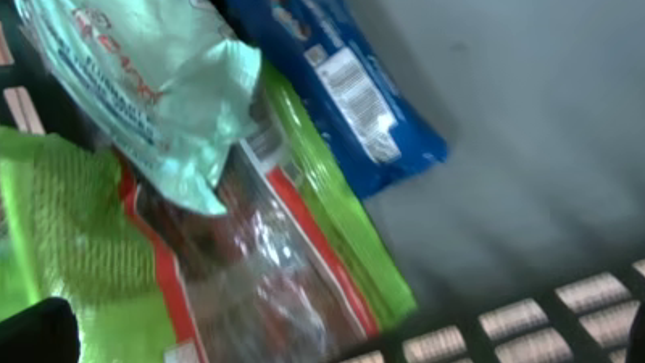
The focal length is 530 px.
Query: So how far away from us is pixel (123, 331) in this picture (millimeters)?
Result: 179 millimeters
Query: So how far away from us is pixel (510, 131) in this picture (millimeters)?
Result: 234 millimeters
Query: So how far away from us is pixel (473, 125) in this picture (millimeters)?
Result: 234 millimeters
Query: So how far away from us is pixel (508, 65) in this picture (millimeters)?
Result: 228 millimeters
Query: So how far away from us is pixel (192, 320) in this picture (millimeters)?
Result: 195 millimeters
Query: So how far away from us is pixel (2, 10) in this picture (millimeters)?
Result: 213 millimeters
